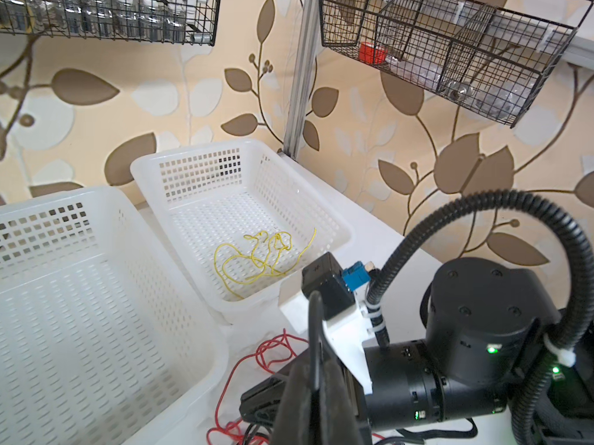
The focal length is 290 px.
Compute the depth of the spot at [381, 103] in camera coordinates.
65.7 centimeters.
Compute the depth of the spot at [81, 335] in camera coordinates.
40.2 centimeters.
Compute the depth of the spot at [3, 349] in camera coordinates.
37.8 centimeters.
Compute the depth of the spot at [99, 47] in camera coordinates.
43.8 centimeters.
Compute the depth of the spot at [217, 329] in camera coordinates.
33.2 centimeters.
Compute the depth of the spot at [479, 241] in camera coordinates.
61.8 centimeters.
